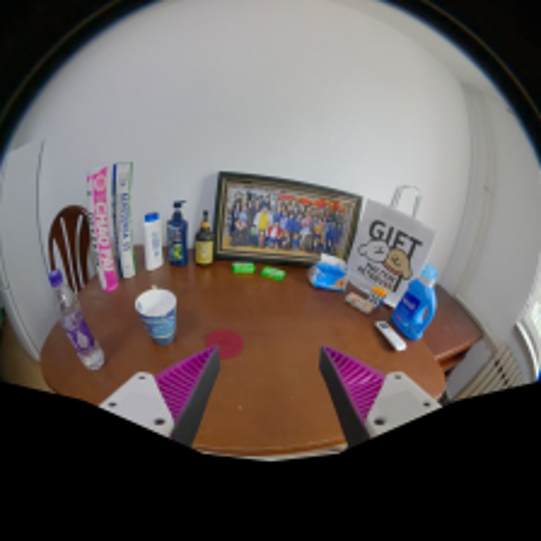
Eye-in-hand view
distance camera the table @ <278, 363>
Answer in a sentence.
Answer: The picture puts the table @ <278, 363> at a depth of 0.445 meters.
How far is the spot at <276, 194> from where the picture was taken? Answer in a sentence.
Answer: Relative to the camera, the spot at <276, 194> sits at a depth of 0.791 meters.
Give me the depth of the spot at <288, 160>. Answer in a sentence.
Answer: From the lens, the spot at <288, 160> is about 0.770 meters away.
